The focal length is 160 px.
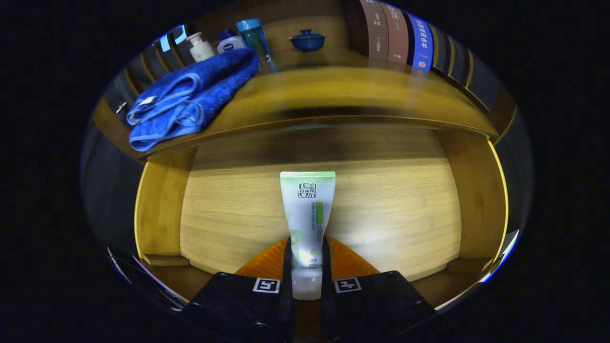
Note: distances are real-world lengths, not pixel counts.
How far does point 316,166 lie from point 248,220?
0.130 m

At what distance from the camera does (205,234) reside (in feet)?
0.659

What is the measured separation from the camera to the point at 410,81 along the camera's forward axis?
0.121 metres

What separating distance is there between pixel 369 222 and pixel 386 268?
0.079 metres

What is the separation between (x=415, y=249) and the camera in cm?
15.3

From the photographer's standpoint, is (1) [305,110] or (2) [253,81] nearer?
(1) [305,110]

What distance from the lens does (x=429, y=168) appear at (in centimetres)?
19.4

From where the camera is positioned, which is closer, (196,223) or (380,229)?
(380,229)

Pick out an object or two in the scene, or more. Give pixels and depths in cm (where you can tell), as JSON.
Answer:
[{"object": "white bottle", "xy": [200, 46]}, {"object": "open wooden drawer", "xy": [381, 209], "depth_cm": 18.3}, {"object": "wooden countertop", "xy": [362, 95], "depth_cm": 11.3}, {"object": "blue lidded bowl", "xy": [307, 40]}, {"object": "teal bottle", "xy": [254, 38]}, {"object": "folded blue towel", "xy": [190, 100], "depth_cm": 9.9}]

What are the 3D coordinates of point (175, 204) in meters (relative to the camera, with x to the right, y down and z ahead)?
(-0.254, 0.058, 0.213)

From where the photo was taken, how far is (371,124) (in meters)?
0.107

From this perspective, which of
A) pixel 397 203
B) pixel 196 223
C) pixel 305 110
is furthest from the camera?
pixel 196 223

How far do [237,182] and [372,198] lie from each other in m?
0.201

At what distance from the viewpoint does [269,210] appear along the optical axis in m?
0.205

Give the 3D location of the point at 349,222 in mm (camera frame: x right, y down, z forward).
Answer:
(51, 64, 184)

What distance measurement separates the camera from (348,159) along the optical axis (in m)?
0.218

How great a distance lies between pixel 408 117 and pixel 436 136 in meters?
0.199

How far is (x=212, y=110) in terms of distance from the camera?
12.0cm
